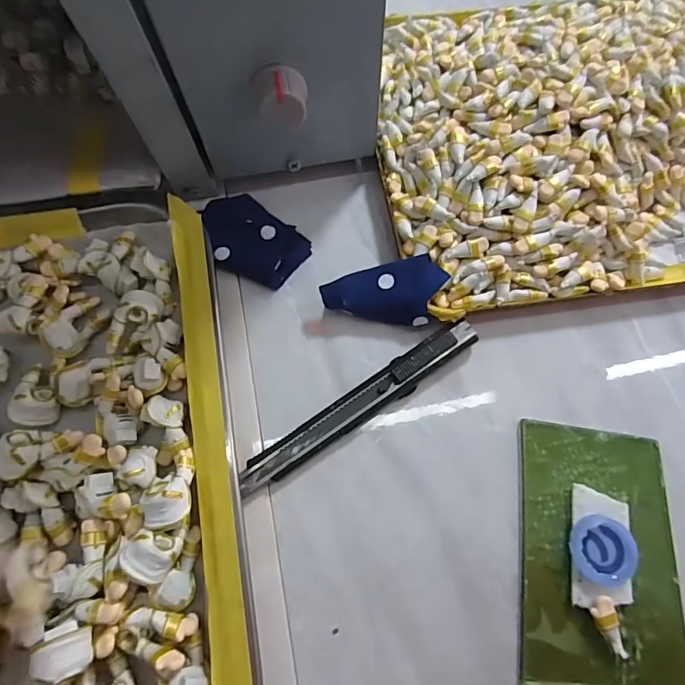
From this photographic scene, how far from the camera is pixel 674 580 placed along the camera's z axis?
0.198 m

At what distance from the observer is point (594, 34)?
0.257 m

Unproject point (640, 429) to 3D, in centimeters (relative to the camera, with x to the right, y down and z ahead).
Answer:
(14.4, 4.2, 22.2)

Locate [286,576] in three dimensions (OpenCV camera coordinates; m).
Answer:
(-0.023, 0.100, 0.209)

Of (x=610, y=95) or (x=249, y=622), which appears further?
(x=610, y=95)

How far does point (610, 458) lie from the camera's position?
0.213 m

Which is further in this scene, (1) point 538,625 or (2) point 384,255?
(2) point 384,255

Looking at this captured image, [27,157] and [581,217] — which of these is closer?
[581,217]

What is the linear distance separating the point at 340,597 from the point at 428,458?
0.229ft

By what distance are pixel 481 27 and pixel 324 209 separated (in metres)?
0.153

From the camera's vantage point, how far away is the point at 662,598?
0.197m

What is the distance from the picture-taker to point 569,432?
217 mm

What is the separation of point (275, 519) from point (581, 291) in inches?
7.22

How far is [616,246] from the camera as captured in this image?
0.772 ft

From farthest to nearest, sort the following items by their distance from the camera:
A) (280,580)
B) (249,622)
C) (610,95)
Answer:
1. (610,95)
2. (280,580)
3. (249,622)

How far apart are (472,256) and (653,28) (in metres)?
0.189

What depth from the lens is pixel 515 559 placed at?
206mm

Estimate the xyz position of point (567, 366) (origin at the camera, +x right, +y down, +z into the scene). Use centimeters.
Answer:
(11.3, 1.2, 23.2)

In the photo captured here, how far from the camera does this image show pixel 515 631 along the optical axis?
0.198 meters

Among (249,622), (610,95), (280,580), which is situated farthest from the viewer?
(610,95)

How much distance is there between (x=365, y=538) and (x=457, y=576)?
0.141ft

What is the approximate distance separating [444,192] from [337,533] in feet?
0.572

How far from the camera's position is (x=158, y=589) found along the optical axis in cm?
19.3
